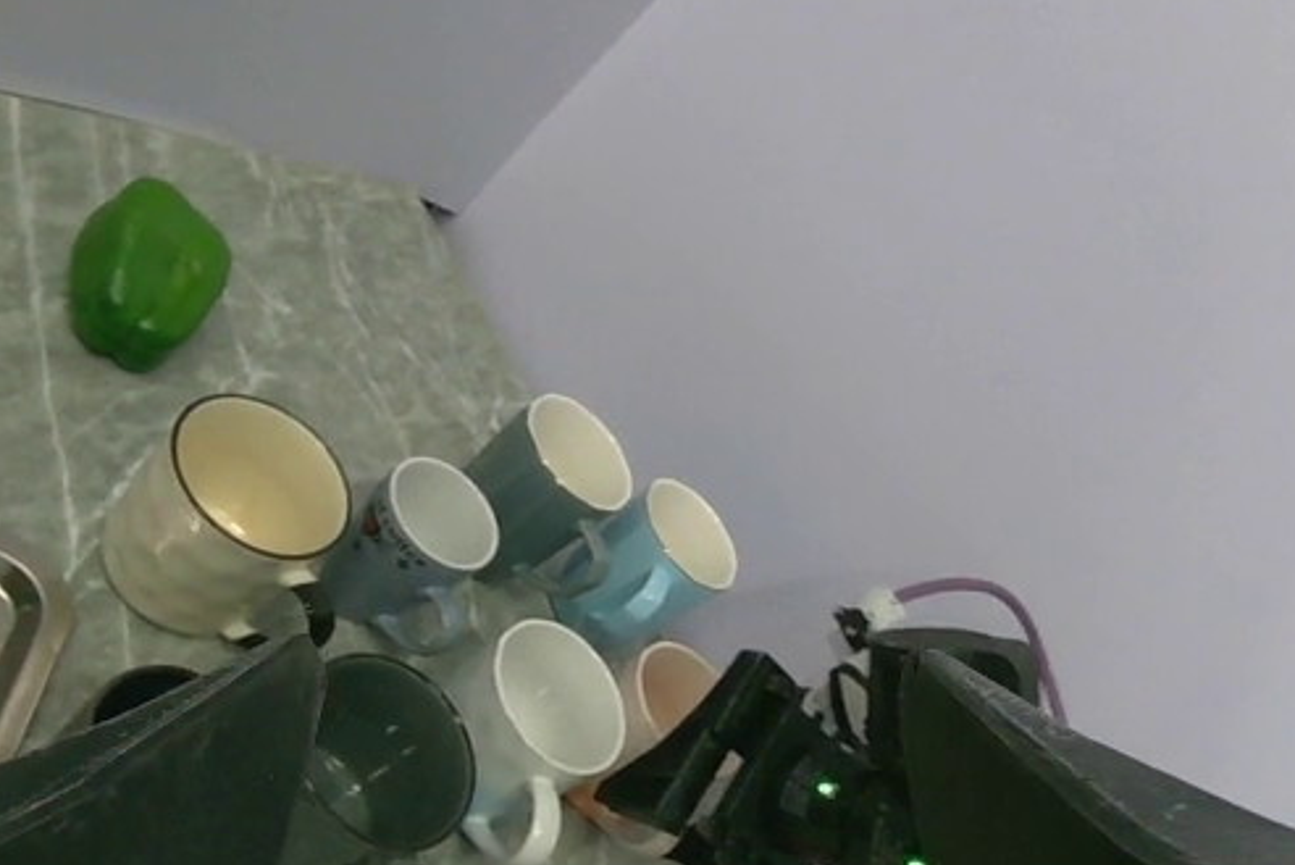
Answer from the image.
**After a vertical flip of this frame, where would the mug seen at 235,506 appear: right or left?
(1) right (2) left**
(2) left

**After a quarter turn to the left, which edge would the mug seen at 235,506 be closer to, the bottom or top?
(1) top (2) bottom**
(2) bottom

